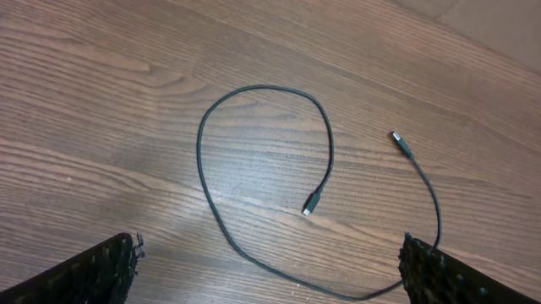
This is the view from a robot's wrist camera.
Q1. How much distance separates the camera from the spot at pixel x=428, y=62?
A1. 456 mm from the camera.

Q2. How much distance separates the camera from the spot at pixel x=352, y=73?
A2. 405 mm from the camera.

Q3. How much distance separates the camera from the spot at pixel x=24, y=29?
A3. 287 mm from the camera.

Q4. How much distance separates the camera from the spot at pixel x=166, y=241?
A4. 291 mm from the camera.

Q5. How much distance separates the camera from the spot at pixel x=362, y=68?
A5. 411 mm from the camera.

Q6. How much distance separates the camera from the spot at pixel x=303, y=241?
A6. 336 mm from the camera.

